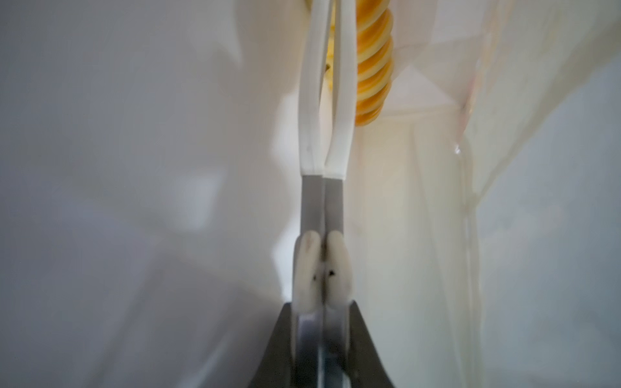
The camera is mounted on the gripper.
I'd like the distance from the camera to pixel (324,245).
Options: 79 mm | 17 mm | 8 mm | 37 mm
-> 79 mm
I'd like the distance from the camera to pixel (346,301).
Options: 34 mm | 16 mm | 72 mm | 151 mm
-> 72 mm
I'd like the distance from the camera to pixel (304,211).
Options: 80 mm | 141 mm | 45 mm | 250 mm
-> 80 mm
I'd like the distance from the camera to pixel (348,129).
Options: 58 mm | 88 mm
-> 88 mm
